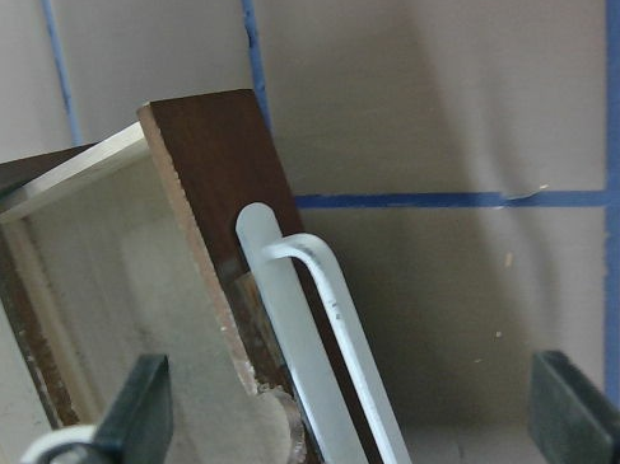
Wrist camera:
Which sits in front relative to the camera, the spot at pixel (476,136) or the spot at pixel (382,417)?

the spot at pixel (382,417)

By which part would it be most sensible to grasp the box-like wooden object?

By its pale, bent handle

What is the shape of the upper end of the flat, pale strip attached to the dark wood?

Rounded

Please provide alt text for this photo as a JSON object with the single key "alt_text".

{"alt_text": "A worn, box-like wooden object with pale metal hardware, beside a plain surface marked with strips of blue tape."}

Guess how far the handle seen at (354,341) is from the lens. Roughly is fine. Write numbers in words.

twenty-seven centimetres

